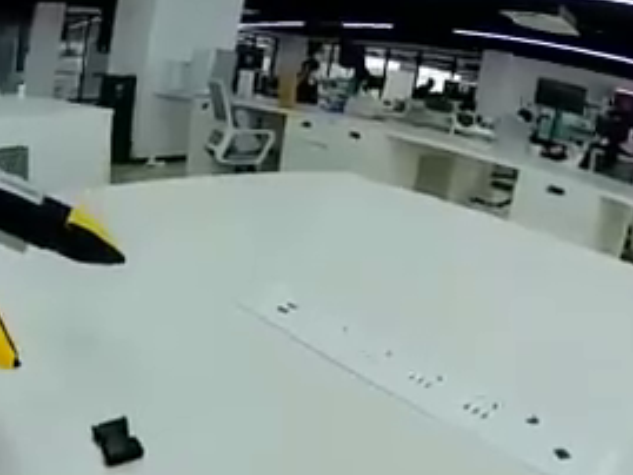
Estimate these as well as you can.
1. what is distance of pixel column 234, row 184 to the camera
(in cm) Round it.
approx. 82 centimetres
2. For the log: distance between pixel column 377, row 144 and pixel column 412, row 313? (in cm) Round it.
approx. 235 centimetres
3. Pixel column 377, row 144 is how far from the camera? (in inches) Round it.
approx. 105 inches
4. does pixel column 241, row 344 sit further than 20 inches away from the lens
nope
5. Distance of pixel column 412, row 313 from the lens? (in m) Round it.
approx. 0.41 metres
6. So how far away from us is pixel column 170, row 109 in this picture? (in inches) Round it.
approx. 181 inches
